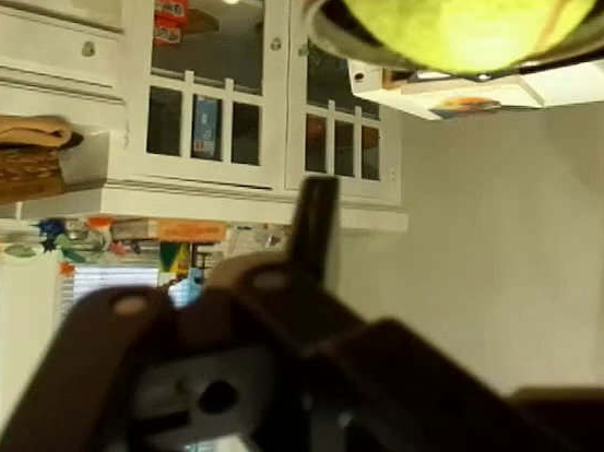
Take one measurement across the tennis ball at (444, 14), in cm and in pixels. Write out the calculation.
True span ≈ 5.0 cm
Edge pixels: (359, 21), (594, 3)
Span in the image = sqrt((594 - 359)^2 + (21 - 3)^2) = 236 px
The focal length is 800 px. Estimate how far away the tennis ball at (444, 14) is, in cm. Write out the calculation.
Distance = focal length * true span / span in the image = 800 * 5.0 / 236 = 16.9 cm
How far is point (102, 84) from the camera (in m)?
2.038
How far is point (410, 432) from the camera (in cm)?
8.1
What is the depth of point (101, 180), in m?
2.057
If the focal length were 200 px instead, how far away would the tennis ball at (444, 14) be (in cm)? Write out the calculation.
Distance = focal length * true span / span in the image = 200 * 5.0 / 236 = 4.2 cm
